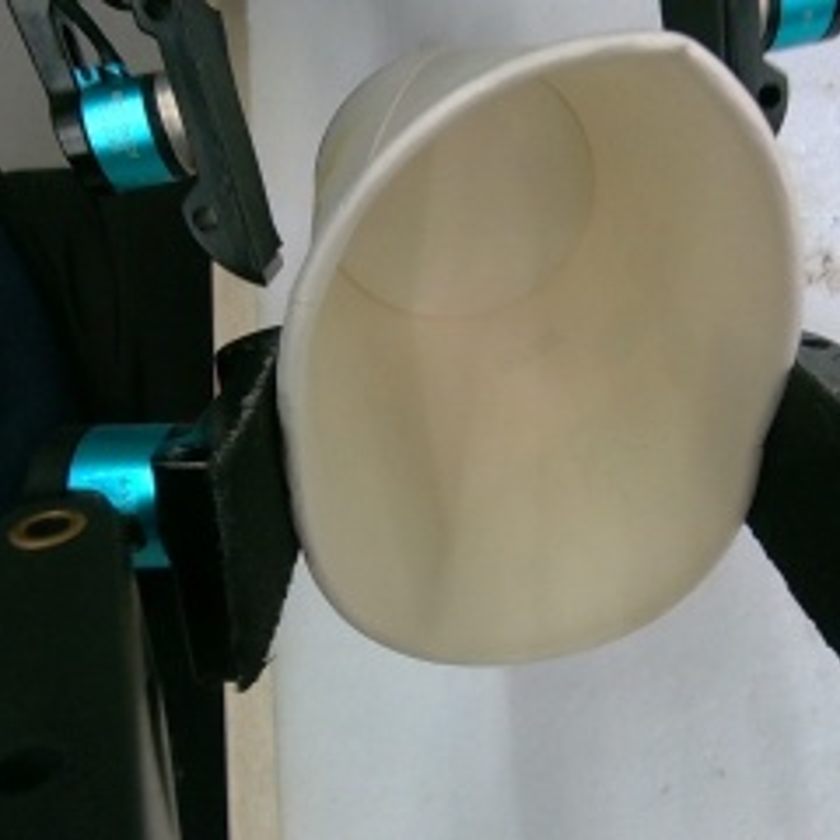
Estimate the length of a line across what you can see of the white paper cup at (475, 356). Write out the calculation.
Physical size ≈ 6.1 cm
Edge pixels: (281, 374), (797, 327)
Size in pixels = √((797 - 281)² + (374 - 327)²) = 518 px
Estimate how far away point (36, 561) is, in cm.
6.4
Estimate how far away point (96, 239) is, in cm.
35.5
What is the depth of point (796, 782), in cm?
19.0
